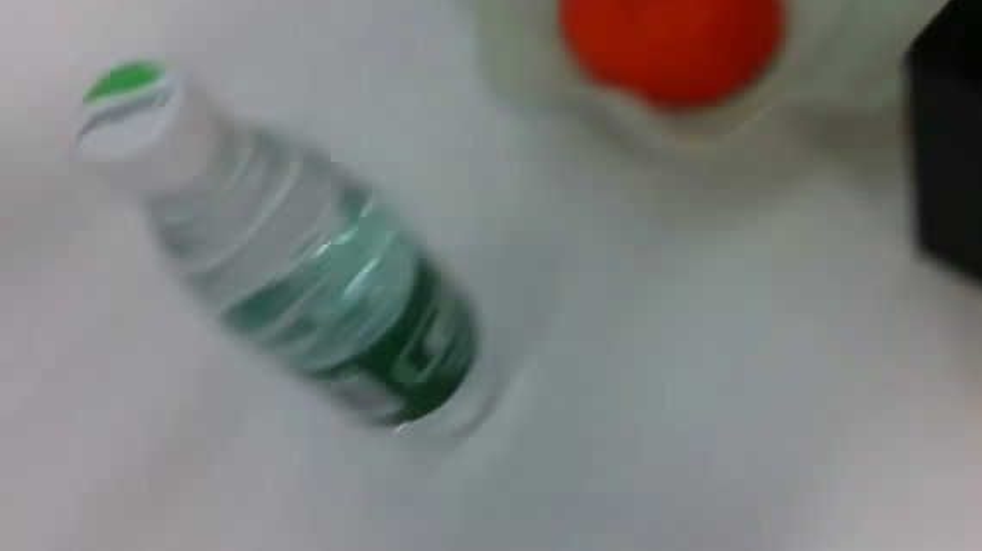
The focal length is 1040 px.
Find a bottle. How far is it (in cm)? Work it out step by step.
Position in the image: (281, 240)
Edge pixels: (229, 329), (345, 173)
Span in pixels = sqrt((345 - 229)**2 + (329 - 173)**2) = 194 px
Real span ~ 5.5 cm
Depth = focal length * real span / span in pixels = 1040 * 5.5 / 194 = 29.5 cm
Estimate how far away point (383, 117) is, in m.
0.464
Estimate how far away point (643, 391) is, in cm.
36.3
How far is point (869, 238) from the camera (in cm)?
36.7
